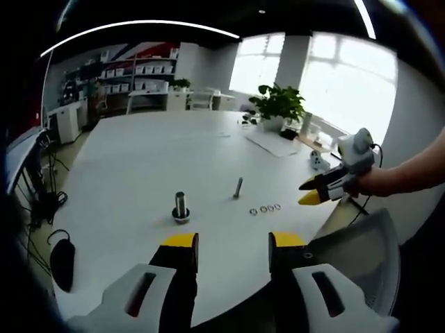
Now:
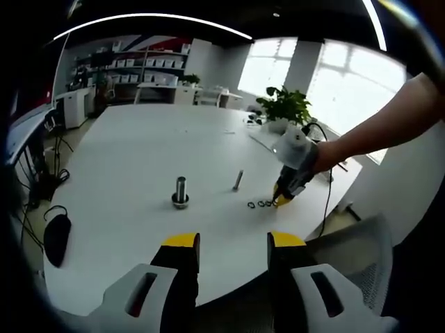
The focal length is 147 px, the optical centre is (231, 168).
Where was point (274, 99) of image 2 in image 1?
[267, 97]
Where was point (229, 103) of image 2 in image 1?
[221, 104]
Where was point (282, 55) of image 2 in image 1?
[271, 51]
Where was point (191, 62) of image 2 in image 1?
[180, 66]
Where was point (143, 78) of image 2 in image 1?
[134, 86]
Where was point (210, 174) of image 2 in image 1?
[209, 183]
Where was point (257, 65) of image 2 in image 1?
[247, 63]
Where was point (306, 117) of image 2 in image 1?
[301, 112]
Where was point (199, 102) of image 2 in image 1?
[192, 106]
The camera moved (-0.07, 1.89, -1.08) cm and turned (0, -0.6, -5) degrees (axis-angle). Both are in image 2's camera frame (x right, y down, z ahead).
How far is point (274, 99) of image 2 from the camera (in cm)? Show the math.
In image 1: (267, 97)
Lens distortion: too large to triangulate
Depth by eye ~ 93.8 cm
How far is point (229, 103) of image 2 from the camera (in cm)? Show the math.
In image 1: (221, 104)
Lens distortion: too large to triangulate
Depth by eye ~ 307.9 cm
